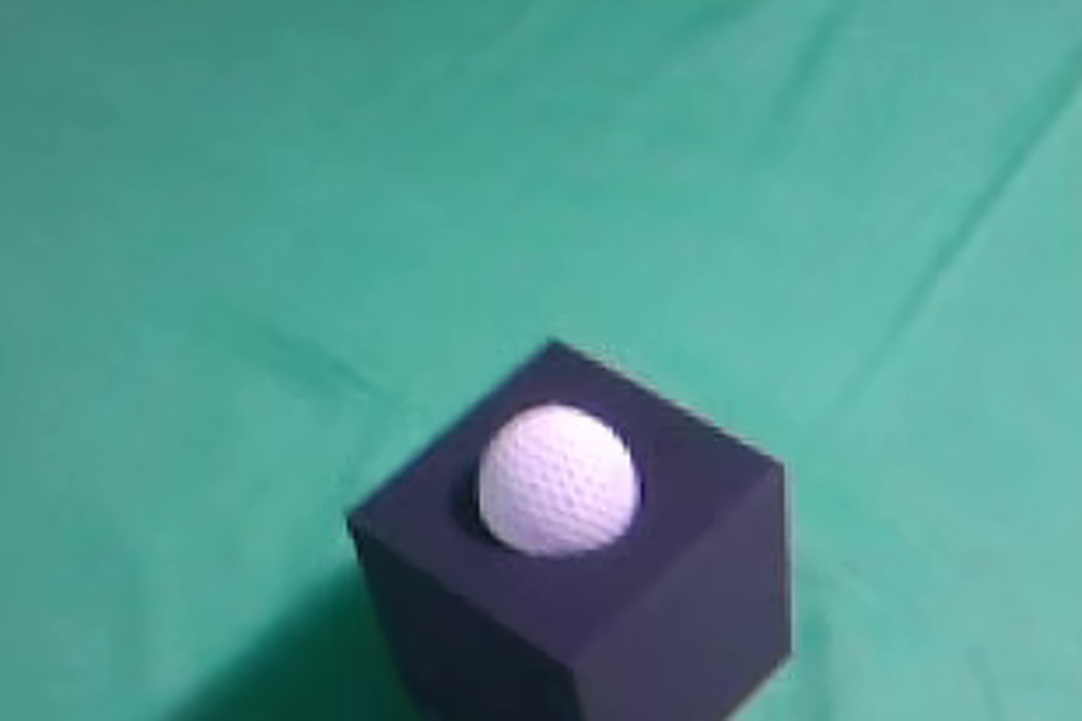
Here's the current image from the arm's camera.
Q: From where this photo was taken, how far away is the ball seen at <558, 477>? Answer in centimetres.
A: Close to 41.2 centimetres.
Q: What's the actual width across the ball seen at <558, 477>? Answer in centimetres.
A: It measures about 3.9 centimetres.
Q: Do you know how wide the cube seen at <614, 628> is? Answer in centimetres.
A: Just about 10.9 centimetres.
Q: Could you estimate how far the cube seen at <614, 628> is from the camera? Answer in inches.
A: It's roughly 15.8 inches from the lens.
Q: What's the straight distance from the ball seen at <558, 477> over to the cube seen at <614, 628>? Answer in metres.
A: My estimate is 0.040 metres.
